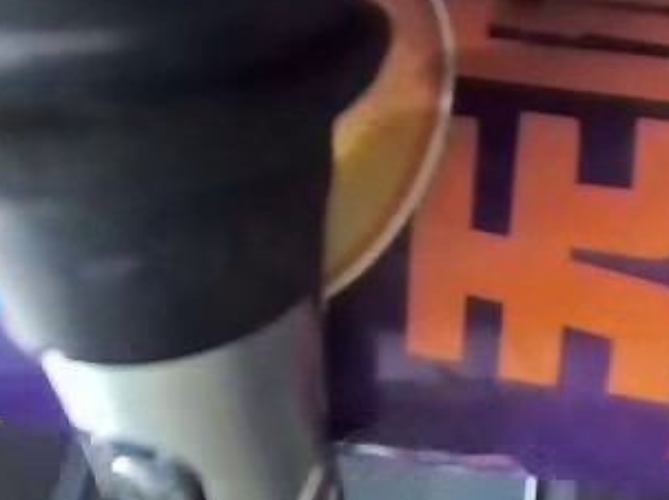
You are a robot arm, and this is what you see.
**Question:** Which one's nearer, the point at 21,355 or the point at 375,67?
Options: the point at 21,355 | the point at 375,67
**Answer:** the point at 375,67

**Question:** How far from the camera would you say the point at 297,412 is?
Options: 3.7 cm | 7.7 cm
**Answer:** 7.7 cm

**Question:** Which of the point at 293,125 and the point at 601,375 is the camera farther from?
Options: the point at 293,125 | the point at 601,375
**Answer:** the point at 601,375

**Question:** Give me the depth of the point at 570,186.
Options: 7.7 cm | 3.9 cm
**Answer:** 7.7 cm

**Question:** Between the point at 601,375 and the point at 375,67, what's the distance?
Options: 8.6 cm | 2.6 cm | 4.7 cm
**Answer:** 4.7 cm

